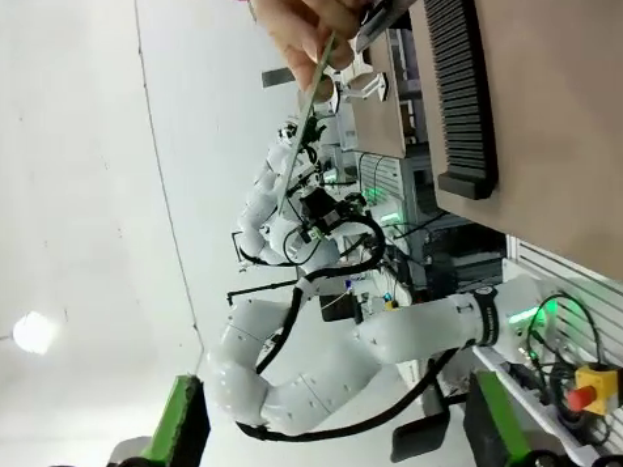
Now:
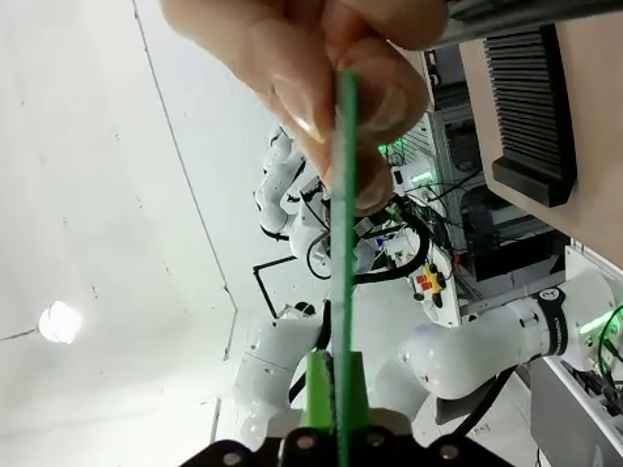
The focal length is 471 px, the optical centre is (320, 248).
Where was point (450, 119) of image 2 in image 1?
[418, 167]
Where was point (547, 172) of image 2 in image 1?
[477, 175]
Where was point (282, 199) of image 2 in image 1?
[261, 227]
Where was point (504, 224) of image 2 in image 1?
[462, 266]
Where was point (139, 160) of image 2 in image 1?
[125, 190]
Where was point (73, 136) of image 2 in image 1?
[65, 159]
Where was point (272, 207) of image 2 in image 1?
[252, 231]
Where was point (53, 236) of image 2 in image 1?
[33, 254]
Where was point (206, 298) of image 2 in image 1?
[174, 334]
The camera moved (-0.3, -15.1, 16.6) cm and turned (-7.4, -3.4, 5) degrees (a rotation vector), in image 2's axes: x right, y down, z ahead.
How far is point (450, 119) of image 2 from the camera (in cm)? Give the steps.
In image 1: (418, 167)
Lens distortion: too large to triangulate
Estimated depth: about 173.6 cm
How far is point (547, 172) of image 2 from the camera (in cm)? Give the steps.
In image 1: (477, 175)
Lens distortion: too large to triangulate
Estimated depth: about 58.0 cm
